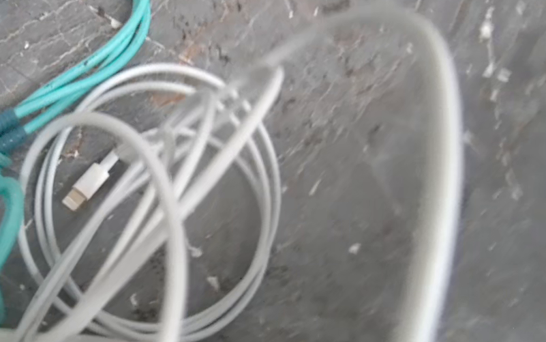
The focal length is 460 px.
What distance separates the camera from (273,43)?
8.15 inches

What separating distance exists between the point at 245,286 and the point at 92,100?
0.090 m

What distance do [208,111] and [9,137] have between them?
0.076 meters

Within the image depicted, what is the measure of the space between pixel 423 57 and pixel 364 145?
0.046m

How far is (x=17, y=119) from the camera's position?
0.518 feet

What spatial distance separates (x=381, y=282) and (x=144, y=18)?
13.4 cm

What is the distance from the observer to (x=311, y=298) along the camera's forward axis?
0.583 ft

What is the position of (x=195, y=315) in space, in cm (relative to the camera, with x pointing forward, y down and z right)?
(16.1, 4.9, -2.7)

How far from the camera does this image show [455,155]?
0.214m

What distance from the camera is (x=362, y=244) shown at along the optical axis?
7.51 inches

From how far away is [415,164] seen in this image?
20.9 cm

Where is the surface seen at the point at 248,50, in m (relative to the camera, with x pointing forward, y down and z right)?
(0.202, -0.046, -0.012)

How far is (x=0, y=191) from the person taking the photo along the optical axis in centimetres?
15.0

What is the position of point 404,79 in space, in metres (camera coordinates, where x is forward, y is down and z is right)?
(0.220, -0.033, 0.049)

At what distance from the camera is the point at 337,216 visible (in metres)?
0.191

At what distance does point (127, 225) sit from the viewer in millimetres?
157
